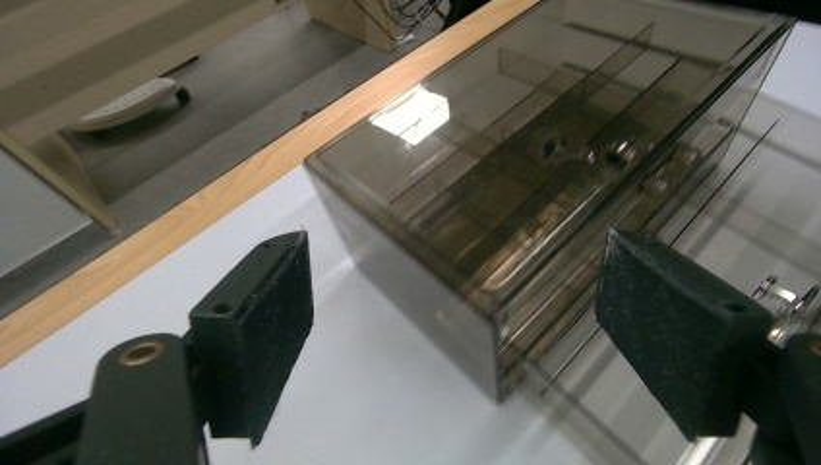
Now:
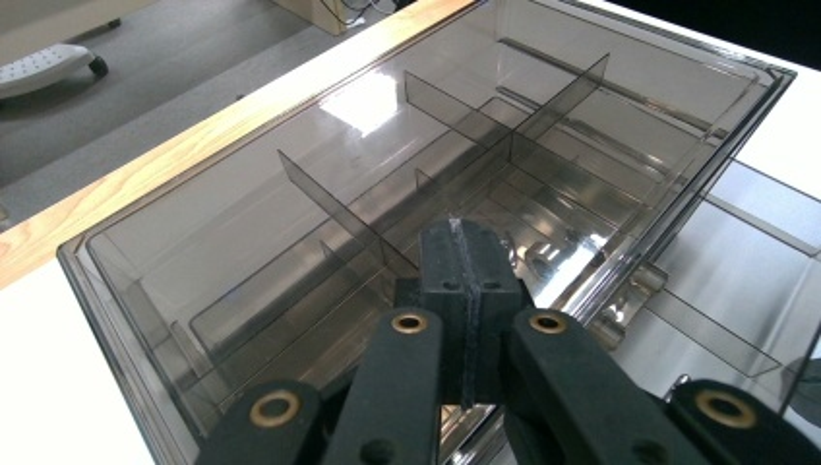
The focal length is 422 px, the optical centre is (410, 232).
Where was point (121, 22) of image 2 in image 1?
[199, 56]
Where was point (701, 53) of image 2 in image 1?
[726, 14]
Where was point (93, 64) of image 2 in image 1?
[179, 93]
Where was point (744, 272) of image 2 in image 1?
[777, 188]
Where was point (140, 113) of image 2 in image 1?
[219, 132]
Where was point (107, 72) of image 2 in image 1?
[189, 100]
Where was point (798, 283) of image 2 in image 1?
out of view
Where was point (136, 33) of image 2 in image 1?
[211, 65]
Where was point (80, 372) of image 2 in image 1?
hidden
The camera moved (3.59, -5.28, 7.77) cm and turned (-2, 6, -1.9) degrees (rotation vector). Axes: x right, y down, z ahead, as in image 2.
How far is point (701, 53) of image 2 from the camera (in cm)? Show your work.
Match in image 1: (726, 14)
Lens distortion: small
With the camera's turn undone = (726, 14) rotated by (2, -6, 1.9) degrees = (673, 20)
Disparity in y = 20 − 53 = -33 px
Pixels from centre = 20 − 232 = -212 px
Depth = (focal length × move down − pixels from centre × move ahead) ÷ disparity = (422 × (-5.28) − (-212) × 7.77) ÷ (-33) = (-2228.16 − (-1647.24)) ÷ (-33) = -580.92 ÷ (-33) = 17.6 cm
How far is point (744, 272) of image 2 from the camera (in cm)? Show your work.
Match in image 1: (777, 188)
Lens distortion: small
With the camera's turn undone = (777, 188) rotated by (2, -6, 1.9) degrees = (708, 188)
Disparity in y = 188 − 272 = -84 px
Pixels from centre = 188 − 232 = -44 px
Depth = (focal length × move down − pixels from centre × move ahead) ÷ disparity = (422 × (-5.28) − (-44) × 7.77) ÷ (-84) = (-2228.16 − (-341.88)) ÷ (-84) = -1886.28 ÷ (-84) = 22.5 cm
